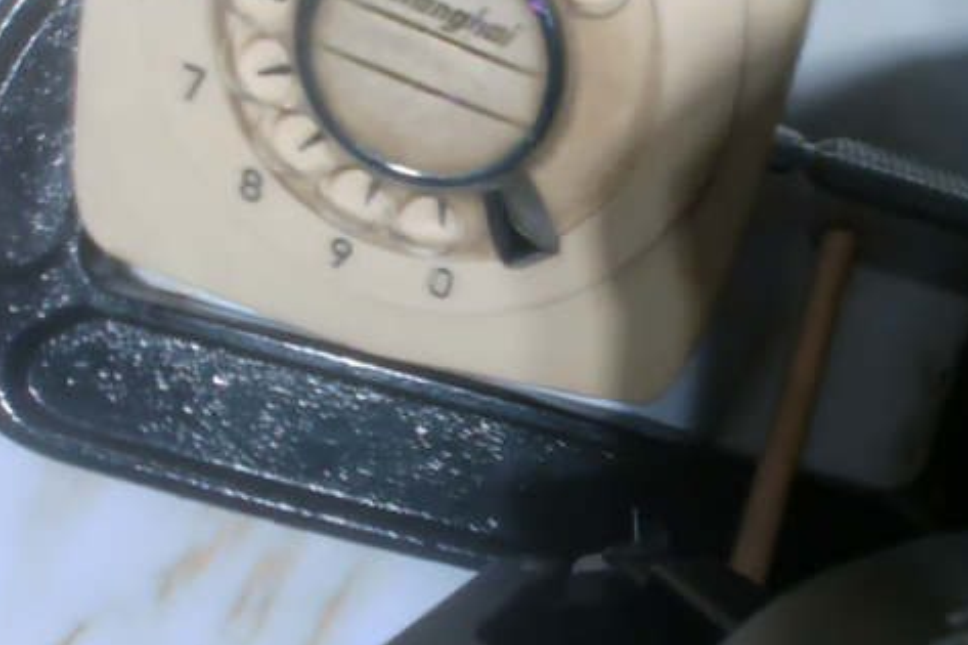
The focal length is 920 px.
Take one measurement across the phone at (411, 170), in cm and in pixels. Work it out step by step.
True size ≈ 13.8 cm
Endpoints: (74, 170), (762, 170)
Size in pixels = 762 − 74 = 688 px
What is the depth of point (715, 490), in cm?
23.9
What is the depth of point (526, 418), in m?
0.232
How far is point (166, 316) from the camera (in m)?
0.222
